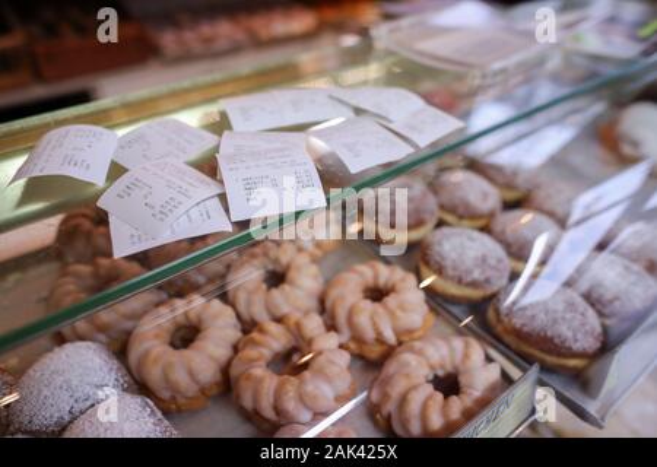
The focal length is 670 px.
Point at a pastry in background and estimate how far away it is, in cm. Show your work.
Location: (548, 327)
Endpoints: (489, 307), (602, 346)
Span in the image = √((602 - 489)² + (346 - 307)²) = 120 px
True span ≈ 8.8 cm
Depth = focal length · true span / span in the image = 670 · 8.8 / 120 = 49.1 cm
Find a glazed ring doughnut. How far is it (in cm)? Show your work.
Location: (425, 381)
Endpoints: (373, 409), (497, 364)
Span in the image = √((497 - 373)² + (409 - 364)²) = 132 px
True span ≈ 8.9 cm
Depth = focal length · true span / span in the image = 670 · 8.9 / 132 = 45.2 cm
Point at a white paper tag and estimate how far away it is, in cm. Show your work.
Location: (282, 108)
Endpoints: (227, 113), (348, 107)
Span in the image = √((348 - 227)² + (113 - 107)²) = 121 px
True span ≈ 8.3 cm
Depth = focal length · true span / span in the image = 670 · 8.3 / 121 = 46.0 cm
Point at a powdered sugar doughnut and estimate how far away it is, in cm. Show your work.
Location: (66, 387)
Endpoints: (10, 421), (114, 358)
Span in the image = √((114 - 10)² + (421 - 358)²) = 122 px
True span ≈ 7.6 cm
Depth = focal length · true span / span in the image = 670 · 7.6 / 122 = 41.7 cm
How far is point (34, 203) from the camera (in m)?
0.383
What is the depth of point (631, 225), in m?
0.575
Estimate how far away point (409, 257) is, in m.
0.564
